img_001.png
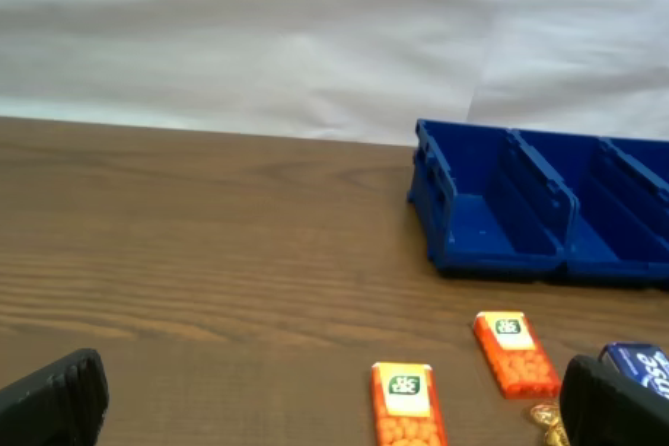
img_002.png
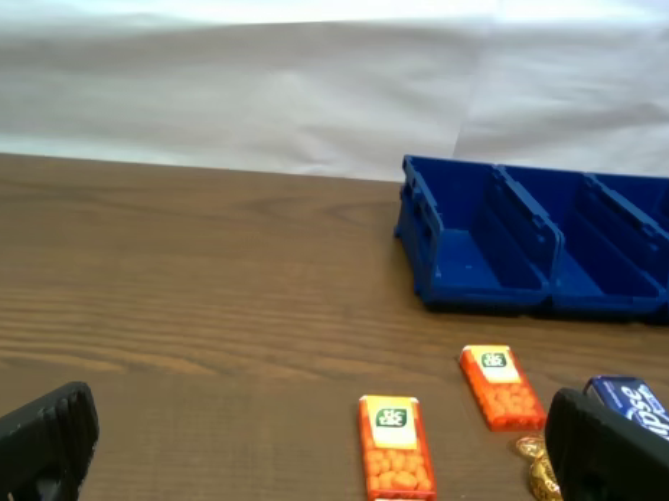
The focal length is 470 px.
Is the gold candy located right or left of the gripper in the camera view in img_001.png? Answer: Right
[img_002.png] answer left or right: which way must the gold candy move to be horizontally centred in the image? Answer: Left
